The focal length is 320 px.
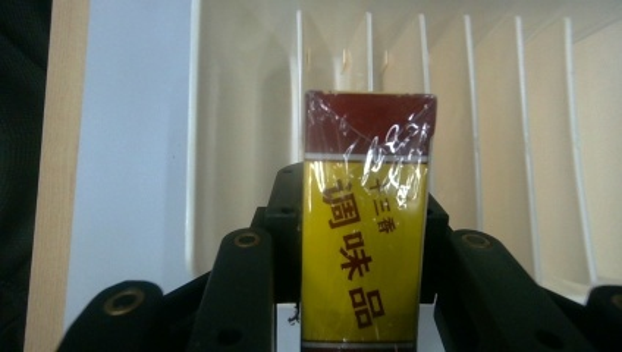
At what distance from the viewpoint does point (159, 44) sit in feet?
0.669

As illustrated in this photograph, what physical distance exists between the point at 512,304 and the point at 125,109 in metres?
0.218

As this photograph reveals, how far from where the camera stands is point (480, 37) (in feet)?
0.548

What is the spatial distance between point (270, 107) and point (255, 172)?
0.040 m

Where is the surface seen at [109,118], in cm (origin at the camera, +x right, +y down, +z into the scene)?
(-12.5, -3.6, 19.8)

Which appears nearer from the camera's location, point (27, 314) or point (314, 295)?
point (314, 295)

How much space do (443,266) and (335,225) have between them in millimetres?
30

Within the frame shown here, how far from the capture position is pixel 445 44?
0.559ft

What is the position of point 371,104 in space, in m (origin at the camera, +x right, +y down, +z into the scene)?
(0.013, -0.014, 0.065)

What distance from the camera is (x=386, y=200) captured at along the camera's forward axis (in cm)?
6.7

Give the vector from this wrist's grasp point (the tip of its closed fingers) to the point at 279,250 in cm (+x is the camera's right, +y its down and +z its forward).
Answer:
(-1.6, 1.2, -3.4)

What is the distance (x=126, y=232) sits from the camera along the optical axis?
0.192 m

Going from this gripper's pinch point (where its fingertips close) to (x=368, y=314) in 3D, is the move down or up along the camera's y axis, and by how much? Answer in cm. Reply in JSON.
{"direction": "down", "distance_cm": 2.4}

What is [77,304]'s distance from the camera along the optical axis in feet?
0.613

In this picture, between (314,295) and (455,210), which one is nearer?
(314,295)

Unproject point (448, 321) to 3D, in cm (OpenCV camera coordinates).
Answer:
(3.1, 3.3, 7.1)

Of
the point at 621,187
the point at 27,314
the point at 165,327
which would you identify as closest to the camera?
the point at 165,327

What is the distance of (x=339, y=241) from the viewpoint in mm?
68

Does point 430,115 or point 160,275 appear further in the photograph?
point 160,275

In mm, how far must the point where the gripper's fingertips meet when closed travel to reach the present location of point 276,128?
96

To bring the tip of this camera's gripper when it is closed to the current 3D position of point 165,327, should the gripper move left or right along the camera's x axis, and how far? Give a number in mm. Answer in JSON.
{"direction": "left", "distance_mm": 37}

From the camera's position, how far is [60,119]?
21.3cm

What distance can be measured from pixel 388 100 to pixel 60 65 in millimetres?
248

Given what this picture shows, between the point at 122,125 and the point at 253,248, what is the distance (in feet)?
0.561

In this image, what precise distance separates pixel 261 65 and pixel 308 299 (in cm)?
14.8

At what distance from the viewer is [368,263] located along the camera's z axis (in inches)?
2.70

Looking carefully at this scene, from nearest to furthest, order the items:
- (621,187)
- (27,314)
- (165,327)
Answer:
1. (165,327)
2. (621,187)
3. (27,314)
